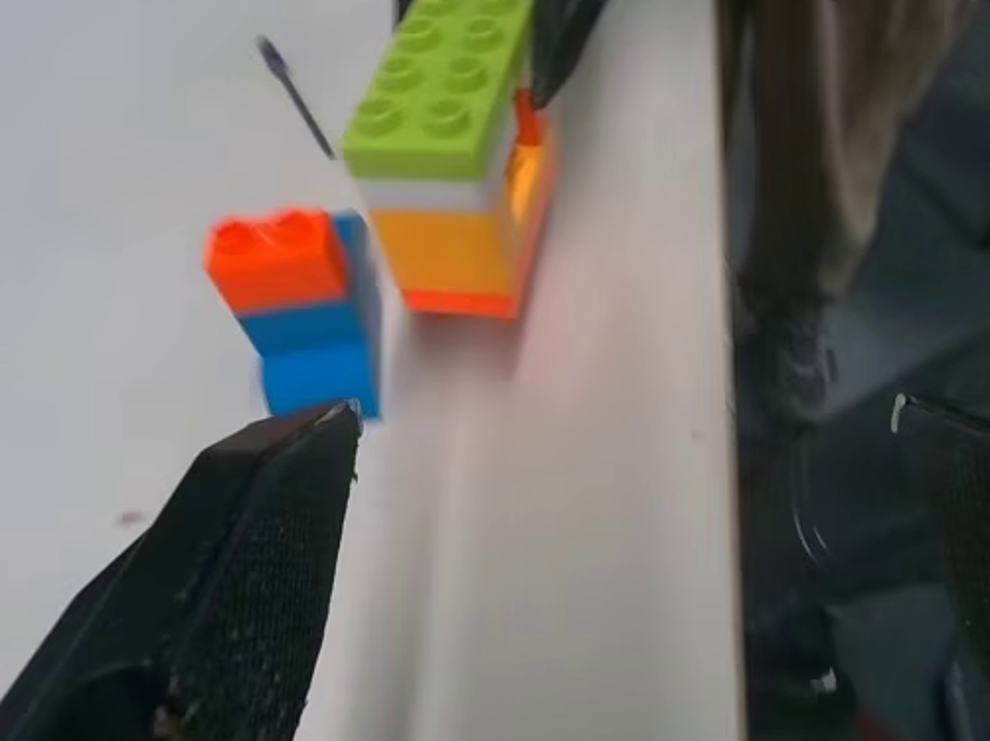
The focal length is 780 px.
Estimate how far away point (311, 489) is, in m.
0.084
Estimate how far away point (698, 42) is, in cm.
33.1
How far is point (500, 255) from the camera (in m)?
0.194
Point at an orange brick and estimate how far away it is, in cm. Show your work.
Pixel: (273, 261)
Edge pixels: (206, 270), (341, 250)
Apparent span = √((341 − 206)² + (270 − 250)²) = 136 px
Actual span ≈ 3.2 cm
Distance from the camera = focal length × actual span / apparent span = 780 × 3.2 / 136 = 18.4 cm
